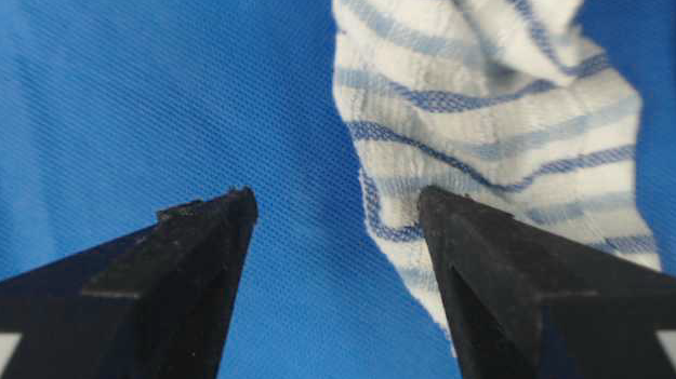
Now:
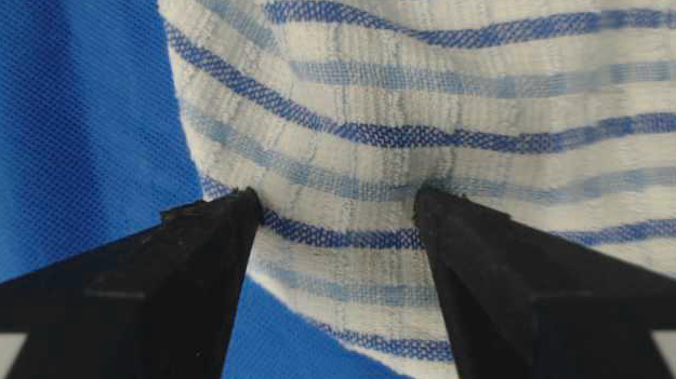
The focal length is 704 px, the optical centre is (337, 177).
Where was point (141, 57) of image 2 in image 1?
out of view
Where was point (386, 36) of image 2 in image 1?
out of view
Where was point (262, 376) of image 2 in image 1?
[103, 93]
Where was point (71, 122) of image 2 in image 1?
out of view
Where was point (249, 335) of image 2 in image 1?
[88, 53]
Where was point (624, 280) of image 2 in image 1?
on the gripper
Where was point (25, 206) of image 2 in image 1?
out of view
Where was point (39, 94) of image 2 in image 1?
out of view
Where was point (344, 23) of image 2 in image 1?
out of view
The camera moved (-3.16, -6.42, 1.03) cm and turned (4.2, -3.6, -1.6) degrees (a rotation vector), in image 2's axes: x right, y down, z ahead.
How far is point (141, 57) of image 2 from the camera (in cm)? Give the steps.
In image 1: out of view, so can't triangulate
Estimated depth ~ 19.4 cm
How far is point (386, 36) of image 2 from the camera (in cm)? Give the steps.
In image 1: out of view, so can't triangulate
Estimated depth ~ 16.9 cm
